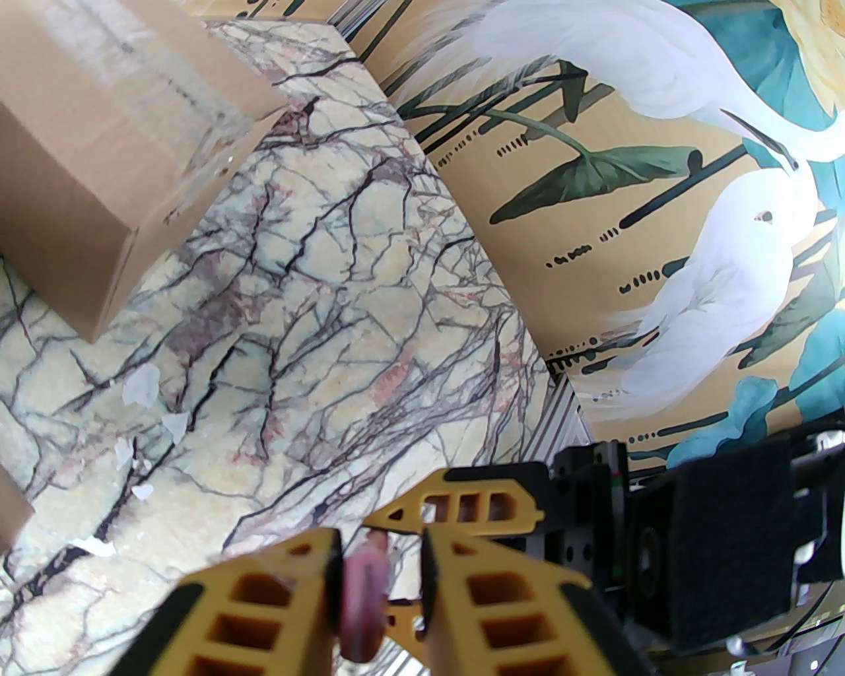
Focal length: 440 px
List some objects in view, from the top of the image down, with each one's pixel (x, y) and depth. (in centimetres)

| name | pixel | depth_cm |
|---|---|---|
| cardboard box | [122, 122] | 14.6 |
| white paper scrap | [141, 387] | 27.4 |
| white paper scrap | [176, 424] | 28.4 |
| white paper scrap | [123, 450] | 25.1 |
| white paper scrap | [94, 546] | 21.1 |

